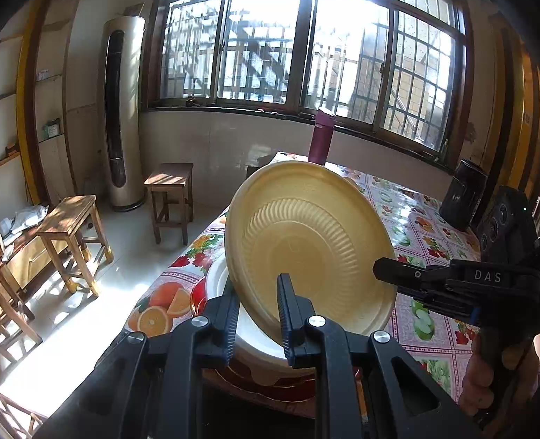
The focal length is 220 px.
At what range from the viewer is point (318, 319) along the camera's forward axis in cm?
7.8

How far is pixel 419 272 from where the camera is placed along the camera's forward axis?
0.124 metres

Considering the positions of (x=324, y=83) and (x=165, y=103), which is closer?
(x=324, y=83)

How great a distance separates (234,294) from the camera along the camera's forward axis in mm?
96

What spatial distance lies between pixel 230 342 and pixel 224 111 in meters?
1.633

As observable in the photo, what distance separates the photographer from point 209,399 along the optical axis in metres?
0.144

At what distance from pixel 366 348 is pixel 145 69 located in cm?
219.6

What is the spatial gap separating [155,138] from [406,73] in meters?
2.206

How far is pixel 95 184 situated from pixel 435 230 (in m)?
2.354

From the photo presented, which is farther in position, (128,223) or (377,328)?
(128,223)

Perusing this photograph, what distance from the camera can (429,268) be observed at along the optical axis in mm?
122

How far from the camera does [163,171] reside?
1277 mm

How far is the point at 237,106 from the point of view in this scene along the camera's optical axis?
4.884ft

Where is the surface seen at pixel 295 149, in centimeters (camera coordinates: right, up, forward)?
(18.1, 49.0, 145.9)

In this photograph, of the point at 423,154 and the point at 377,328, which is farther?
the point at 423,154

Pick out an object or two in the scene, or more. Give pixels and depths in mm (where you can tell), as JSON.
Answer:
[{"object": "maroon flask", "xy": [322, 139], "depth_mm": 642}, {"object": "cream plastic plate", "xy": [304, 240], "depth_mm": 167}, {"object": "tall air conditioner", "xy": [121, 111], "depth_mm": 1217}, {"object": "table", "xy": [426, 219], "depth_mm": 572}, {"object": "black cylinder", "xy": [465, 194]}]

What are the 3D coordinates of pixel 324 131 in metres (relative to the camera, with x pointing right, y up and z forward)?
(0.175, 0.277, 0.629)

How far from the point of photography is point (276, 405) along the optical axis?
0.150m
